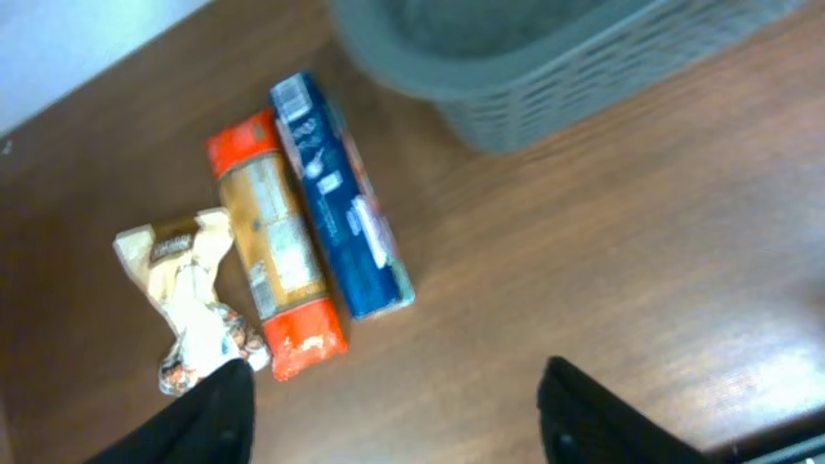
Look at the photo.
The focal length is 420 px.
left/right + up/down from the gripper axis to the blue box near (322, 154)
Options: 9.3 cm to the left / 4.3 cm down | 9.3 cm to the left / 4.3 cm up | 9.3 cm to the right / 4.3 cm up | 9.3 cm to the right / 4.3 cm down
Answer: 9.3 cm to the left / 4.3 cm down
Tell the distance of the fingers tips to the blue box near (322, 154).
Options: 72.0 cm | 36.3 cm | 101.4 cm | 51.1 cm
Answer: 36.3 cm
